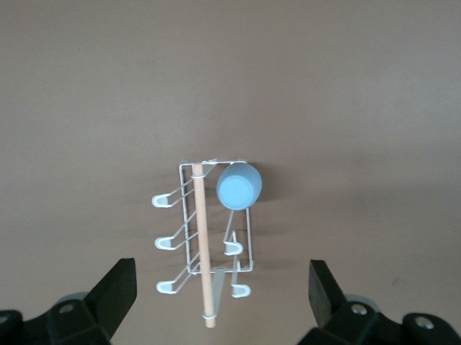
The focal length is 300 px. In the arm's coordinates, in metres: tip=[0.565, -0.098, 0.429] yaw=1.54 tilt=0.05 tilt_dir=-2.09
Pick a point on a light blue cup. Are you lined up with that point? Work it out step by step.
Light blue cup: at (239, 186)
Going straight down, the gripper lands at: (241, 196)
Offset right in the image ≈ -0.003 m
Offset up in the image ≈ 0.016 m
Image right, in the arm's axes = (cos(yaw), sin(yaw)) = (cos(1.54), sin(1.54)) = (0.031, 1.000)
Image up, in the arm's axes = (-sin(yaw), cos(yaw)) = (-1.000, 0.031)
Move = offset right * image right + offset up * image up = -0.003 * (0.031, 1.000) + 0.016 * (-1.000, 0.031) = (-0.016, -0.003) m
New position = tip + move = (0.565, -0.098) + (-0.016, -0.003) = (0.549, -0.101) m
Length of the move = sqrt((-0.016)^2 + (-0.003)^2) = 0.016 m
Lined up (within 0.02 m)? 0.016 < 0.02, so yes
